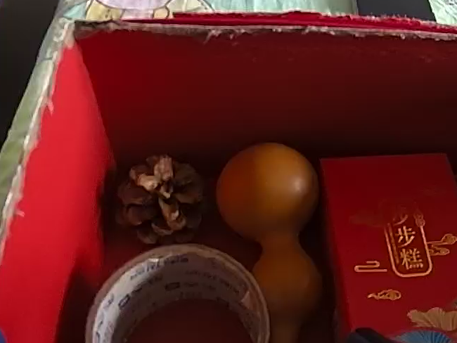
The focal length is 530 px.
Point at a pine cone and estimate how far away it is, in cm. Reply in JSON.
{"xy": [162, 195], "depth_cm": 28.1}
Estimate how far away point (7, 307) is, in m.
0.18
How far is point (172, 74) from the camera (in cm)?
26.1
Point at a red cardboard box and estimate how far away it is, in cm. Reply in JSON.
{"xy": [131, 90], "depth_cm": 27.6}
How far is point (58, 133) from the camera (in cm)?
23.1
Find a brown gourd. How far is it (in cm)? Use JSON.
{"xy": [268, 188], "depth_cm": 27.2}
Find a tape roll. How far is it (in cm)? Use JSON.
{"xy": [162, 277], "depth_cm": 26.6}
